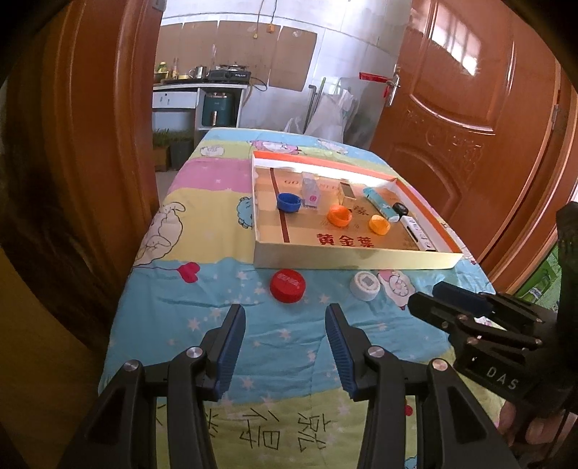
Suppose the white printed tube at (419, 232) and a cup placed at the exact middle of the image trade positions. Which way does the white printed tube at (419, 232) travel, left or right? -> Left.
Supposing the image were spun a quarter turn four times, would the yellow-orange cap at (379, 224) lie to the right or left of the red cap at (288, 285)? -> Right.
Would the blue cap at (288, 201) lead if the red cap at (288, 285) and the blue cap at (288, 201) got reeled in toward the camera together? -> No.
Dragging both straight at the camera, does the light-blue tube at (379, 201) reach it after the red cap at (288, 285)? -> Yes.
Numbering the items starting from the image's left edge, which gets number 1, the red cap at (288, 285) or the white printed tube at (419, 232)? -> The red cap.
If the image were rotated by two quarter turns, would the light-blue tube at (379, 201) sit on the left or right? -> Left.
